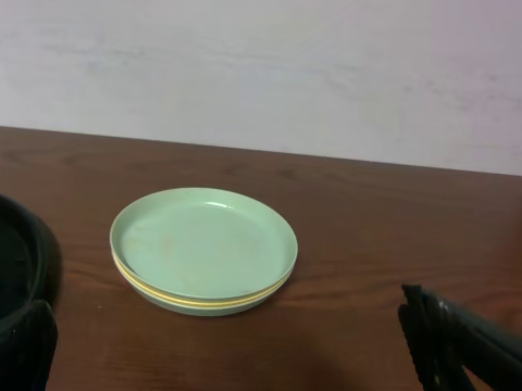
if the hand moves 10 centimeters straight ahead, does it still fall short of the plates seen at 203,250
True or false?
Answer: true
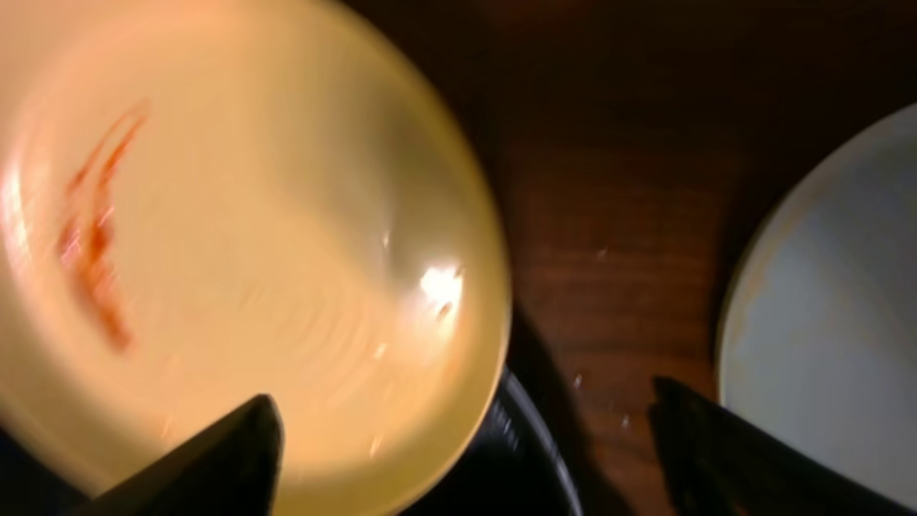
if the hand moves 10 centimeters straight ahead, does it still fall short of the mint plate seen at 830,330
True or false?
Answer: false
